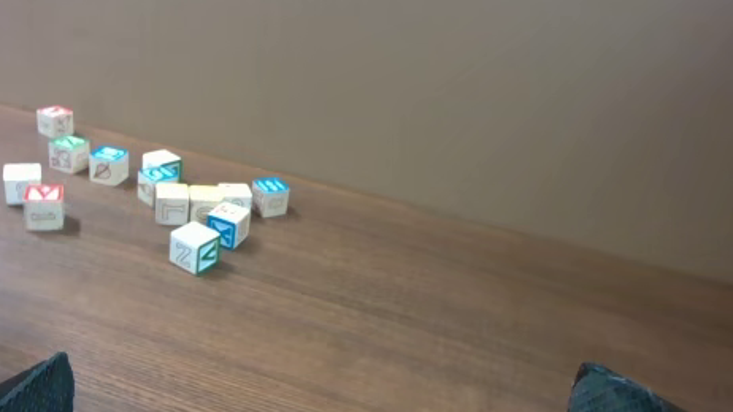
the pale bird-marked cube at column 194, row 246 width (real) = 1.6in
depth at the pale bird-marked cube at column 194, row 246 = 16.5in
